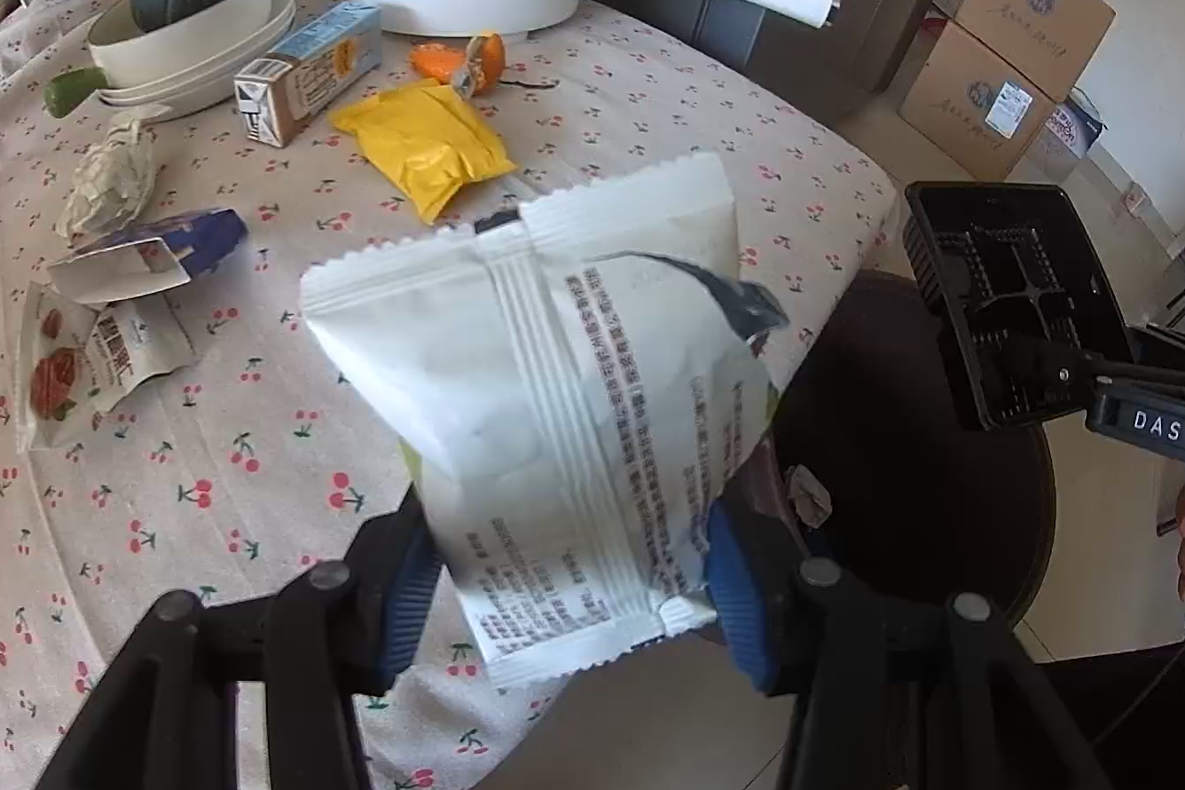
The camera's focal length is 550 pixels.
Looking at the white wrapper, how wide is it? 6.3 centimeters.
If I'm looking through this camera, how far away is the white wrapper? 8.3 centimeters.
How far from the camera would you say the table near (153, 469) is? 17.4 centimeters.
